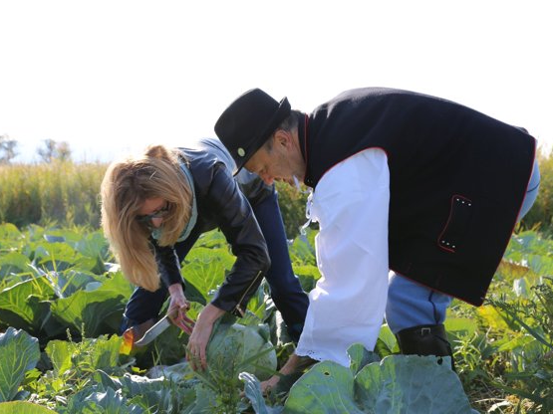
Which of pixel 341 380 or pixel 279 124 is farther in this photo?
pixel 279 124

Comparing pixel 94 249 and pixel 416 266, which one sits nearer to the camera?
pixel 416 266

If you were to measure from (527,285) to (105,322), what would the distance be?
2045 millimetres

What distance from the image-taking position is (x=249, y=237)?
2.31 metres

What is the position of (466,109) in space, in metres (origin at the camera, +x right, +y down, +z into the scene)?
(0.63, -0.32, 2.14)

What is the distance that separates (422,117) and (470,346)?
0.92 metres

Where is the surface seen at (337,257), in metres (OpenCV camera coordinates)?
(0.17, 0.14, 1.84)

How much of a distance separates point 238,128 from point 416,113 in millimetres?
560

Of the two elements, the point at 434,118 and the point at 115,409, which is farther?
the point at 434,118

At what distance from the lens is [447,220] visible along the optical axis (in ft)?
6.67

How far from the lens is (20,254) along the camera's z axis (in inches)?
150

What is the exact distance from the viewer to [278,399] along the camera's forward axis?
1881 mm

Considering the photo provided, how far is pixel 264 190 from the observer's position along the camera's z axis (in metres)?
2.81

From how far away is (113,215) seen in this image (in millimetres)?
2204

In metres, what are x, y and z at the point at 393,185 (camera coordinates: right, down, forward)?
(0.37, -0.07, 2.06)

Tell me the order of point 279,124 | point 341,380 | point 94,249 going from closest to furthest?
point 341,380
point 279,124
point 94,249

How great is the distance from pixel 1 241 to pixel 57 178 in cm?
479

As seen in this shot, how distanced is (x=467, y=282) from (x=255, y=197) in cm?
105

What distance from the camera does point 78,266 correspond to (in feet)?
12.4

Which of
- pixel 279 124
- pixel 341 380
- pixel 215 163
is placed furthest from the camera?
pixel 215 163

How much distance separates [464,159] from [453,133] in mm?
89

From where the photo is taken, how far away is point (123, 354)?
2403 mm

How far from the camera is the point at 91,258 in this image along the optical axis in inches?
155
